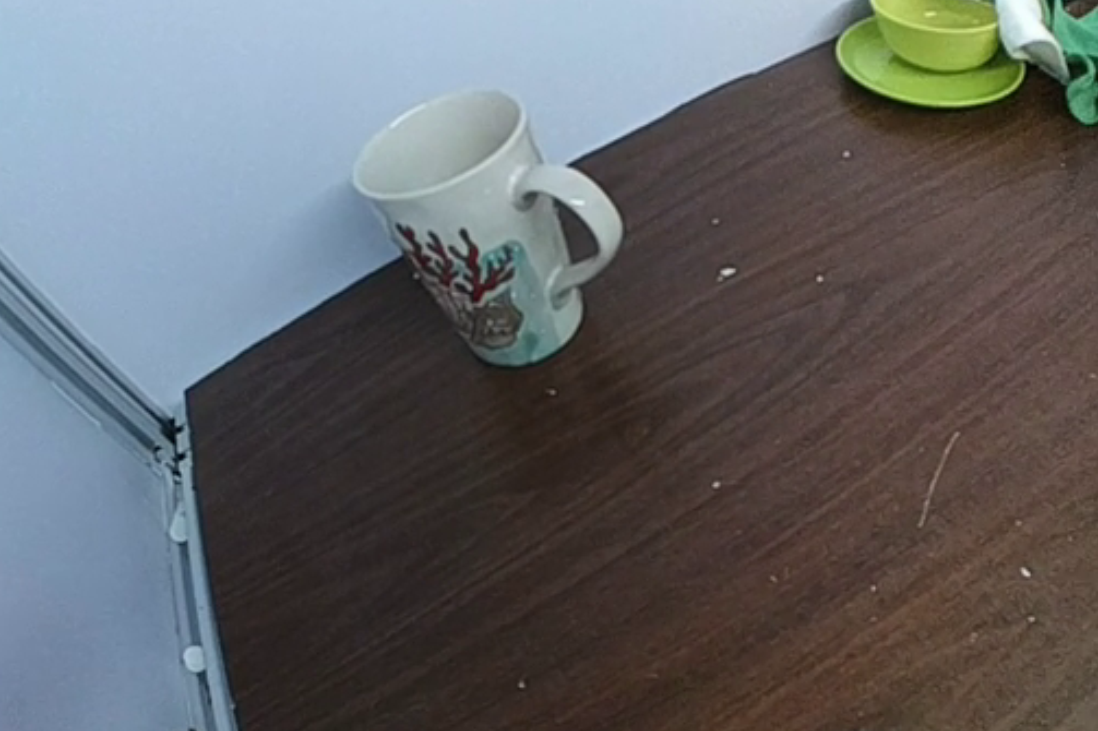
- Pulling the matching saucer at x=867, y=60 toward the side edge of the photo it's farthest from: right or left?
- left
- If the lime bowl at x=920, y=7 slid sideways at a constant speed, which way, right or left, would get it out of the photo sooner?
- right
